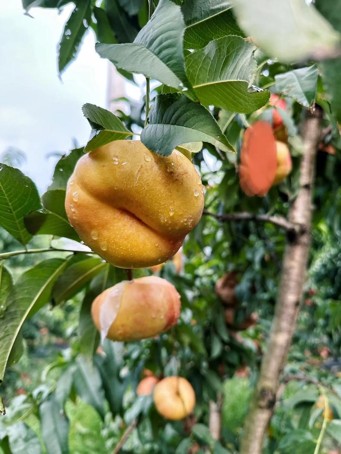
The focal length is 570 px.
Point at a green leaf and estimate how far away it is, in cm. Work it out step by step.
Location: (180, 124)
Edge pixels: (149, 121), (224, 136)
Span in the image = sqrt((224 - 149)**2 + (136 - 121)**2) = 76 px
Physical span ~ 4.1 cm
Depth = focal length * physical span / span in the image = 570 * 4.1 / 76 = 30.8 cm
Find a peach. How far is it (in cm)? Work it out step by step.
Location: (133, 203)
Edge pixels: (66, 194), (201, 211)
Span in the image = sqrt((201 - 66)**2 + (211 - 194)**2) = 136 px
Physical span ~ 7.9 cm
Depth = focal length * physical span / span in the image = 570 * 7.9 / 136 = 33.1 cm
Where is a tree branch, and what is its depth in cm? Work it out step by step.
Location: (258, 219)
Edge pixels: (203, 212), (304, 227)
Span in the image = sqrt((304 - 203)**2 + (227 - 212)**2) = 102 px
Physical span ~ 10.9 cm
Depth = focal length * physical span / span in the image = 570 * 10.9 / 102 = 60.9 cm
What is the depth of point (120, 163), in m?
0.319
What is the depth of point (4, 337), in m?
0.389
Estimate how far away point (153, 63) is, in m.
0.279
